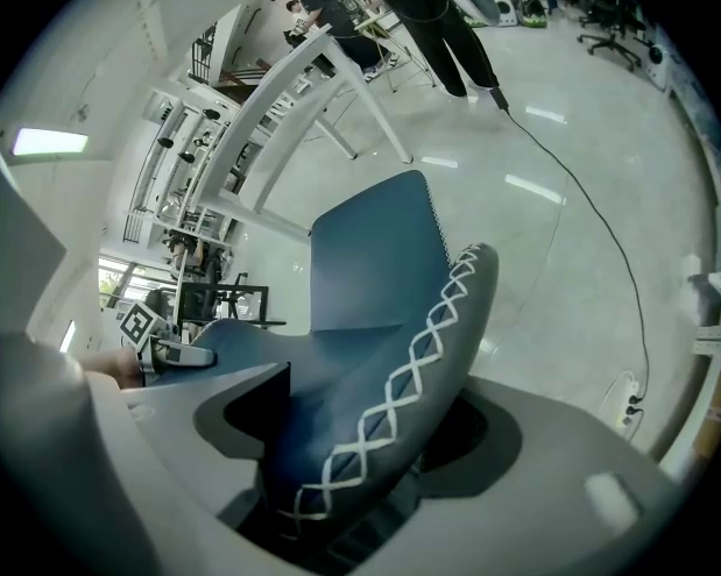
- Given the surface at (259,177) and the surface at (396,210), return the one closer to the camera. Tell me briefly.
- The nearer one is the surface at (396,210).
- From the camera's point of view, which is nearer: the surface at (516,318) or the surface at (331,147)? Tell me briefly.
- The surface at (516,318) is closer.
- camera distance: the surface at (442,222) less than the surface at (232,244)? Reply YES or NO.
- YES
